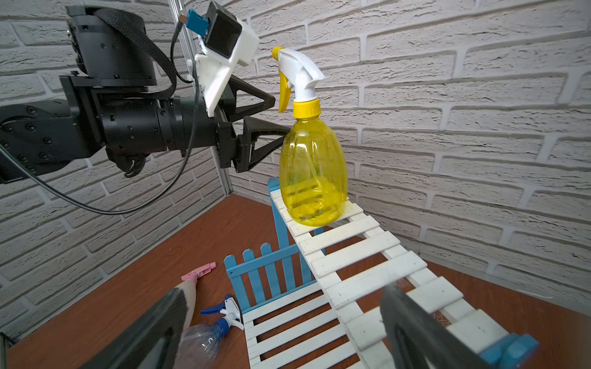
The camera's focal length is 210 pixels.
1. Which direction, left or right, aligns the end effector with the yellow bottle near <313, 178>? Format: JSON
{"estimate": "right"}
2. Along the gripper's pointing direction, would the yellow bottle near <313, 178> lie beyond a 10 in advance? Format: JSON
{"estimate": false}
